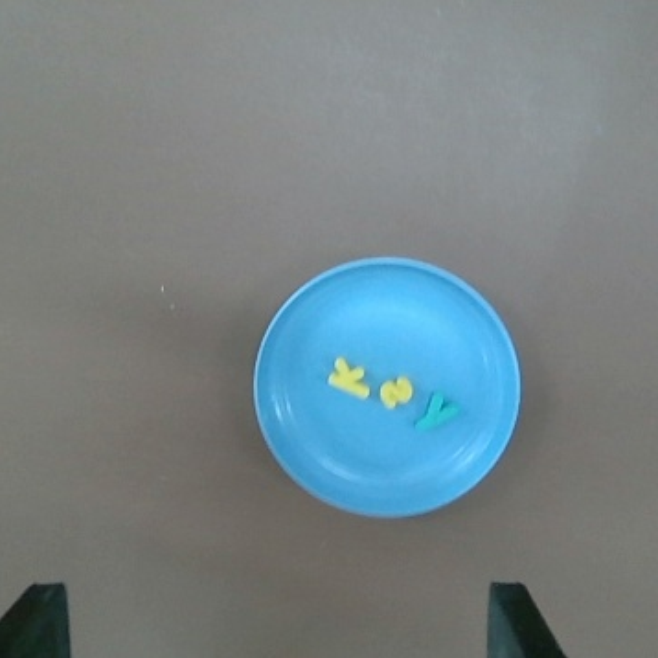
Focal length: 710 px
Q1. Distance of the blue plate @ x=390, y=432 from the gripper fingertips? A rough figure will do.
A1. 0.40 metres

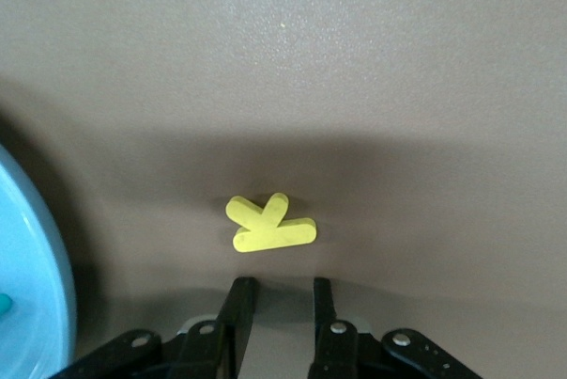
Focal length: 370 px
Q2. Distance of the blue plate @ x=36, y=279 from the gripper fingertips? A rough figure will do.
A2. 0.10 metres

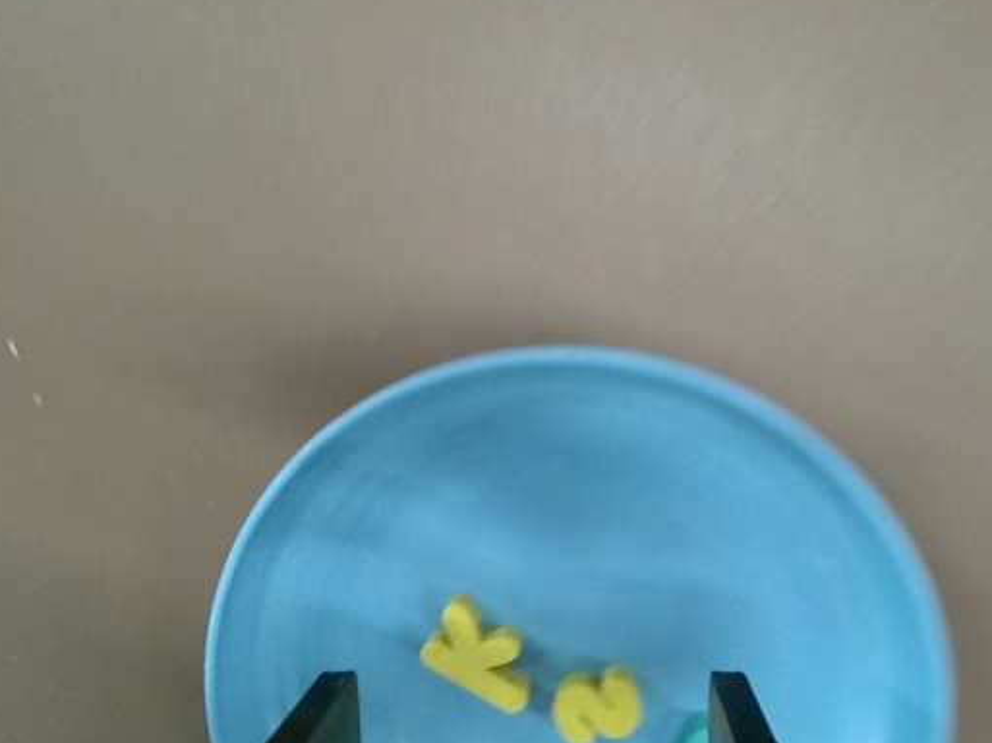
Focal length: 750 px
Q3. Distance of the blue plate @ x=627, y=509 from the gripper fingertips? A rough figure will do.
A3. 0.06 metres

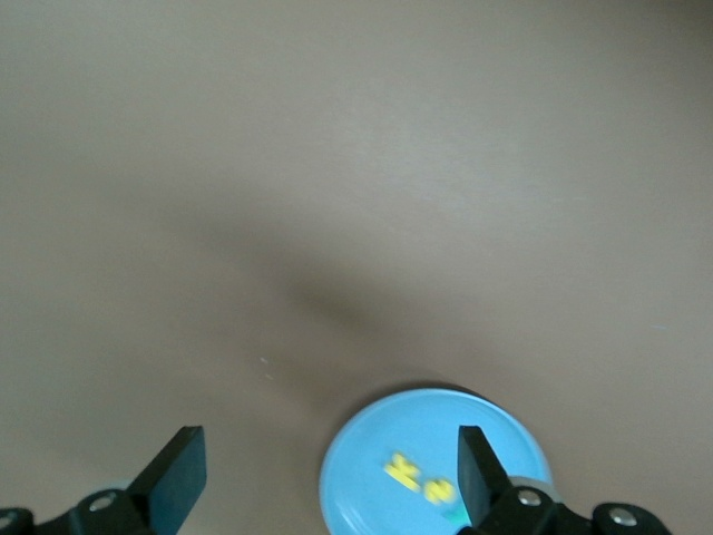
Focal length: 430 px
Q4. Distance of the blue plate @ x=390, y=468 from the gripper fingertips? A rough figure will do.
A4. 0.26 metres

